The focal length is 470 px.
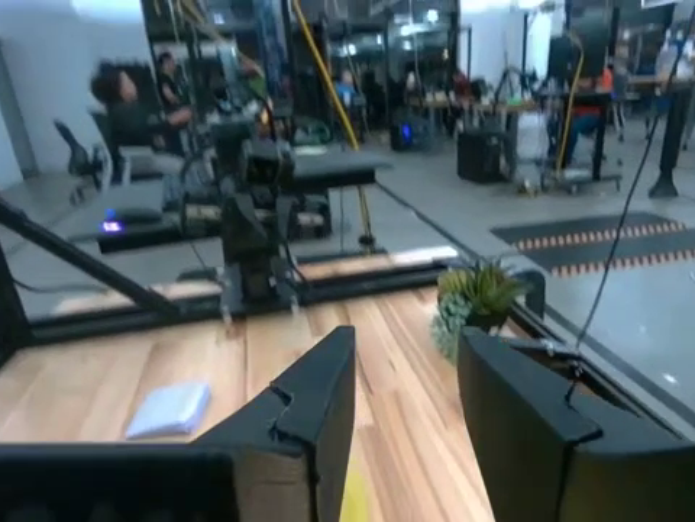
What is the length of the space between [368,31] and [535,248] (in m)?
3.38

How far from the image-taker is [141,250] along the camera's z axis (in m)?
1.11

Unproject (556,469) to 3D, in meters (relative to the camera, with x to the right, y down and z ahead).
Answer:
(0.028, 0.027, 0.060)

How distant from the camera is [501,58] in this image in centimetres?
510.4

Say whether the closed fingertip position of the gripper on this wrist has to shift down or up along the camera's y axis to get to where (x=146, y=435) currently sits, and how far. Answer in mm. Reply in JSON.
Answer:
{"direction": "down", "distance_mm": 170}

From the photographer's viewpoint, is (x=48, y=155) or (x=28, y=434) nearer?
(x=28, y=434)

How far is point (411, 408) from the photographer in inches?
21.50

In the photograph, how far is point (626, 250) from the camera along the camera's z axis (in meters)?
3.01

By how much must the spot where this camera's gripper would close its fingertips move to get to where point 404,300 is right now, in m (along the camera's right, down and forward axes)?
(0.083, 0.049, 0.689)

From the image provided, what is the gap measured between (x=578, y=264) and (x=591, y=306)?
0.54 metres

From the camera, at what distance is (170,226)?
1.08 m

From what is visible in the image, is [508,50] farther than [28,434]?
Yes

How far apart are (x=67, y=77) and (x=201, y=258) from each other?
4.80m

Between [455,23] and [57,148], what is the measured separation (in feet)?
14.71

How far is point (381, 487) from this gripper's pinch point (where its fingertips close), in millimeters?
388

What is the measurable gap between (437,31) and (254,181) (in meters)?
5.35

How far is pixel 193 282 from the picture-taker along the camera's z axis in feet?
2.90

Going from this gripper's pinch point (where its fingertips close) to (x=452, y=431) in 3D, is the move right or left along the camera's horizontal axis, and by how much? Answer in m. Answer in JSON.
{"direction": "right", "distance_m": 0.101}

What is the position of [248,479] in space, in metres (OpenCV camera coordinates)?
(-0.009, 0.019, 0.042)

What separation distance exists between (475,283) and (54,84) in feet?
18.09

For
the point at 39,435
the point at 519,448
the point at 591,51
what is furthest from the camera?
the point at 591,51

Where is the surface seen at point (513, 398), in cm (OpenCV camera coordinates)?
(2.6, 2.2, 7.2)

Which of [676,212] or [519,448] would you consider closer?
[519,448]

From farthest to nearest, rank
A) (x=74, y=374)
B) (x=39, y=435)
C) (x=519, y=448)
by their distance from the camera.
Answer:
(x=74, y=374), (x=39, y=435), (x=519, y=448)

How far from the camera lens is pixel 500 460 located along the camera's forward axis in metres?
0.08

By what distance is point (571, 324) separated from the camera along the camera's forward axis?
214.2cm

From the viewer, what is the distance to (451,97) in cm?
525.3
